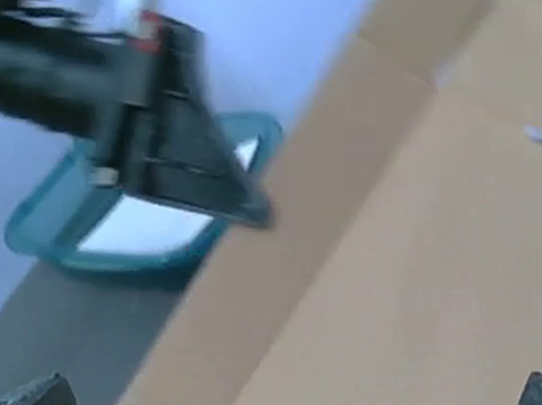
With pixel [472, 263] set to zero depth, pixel [110, 197] sits at 67 centimetres.
Pixel [279, 361] appears at a camera distance of 45 centimetres.
The estimated depth of pixel [388, 339] from the camera is 43 centimetres.
In camera coordinates, pixel [78, 125] has a depth of 44 centimetres.
Looking through the camera, pixel [301, 331] is about 45 centimetres away.
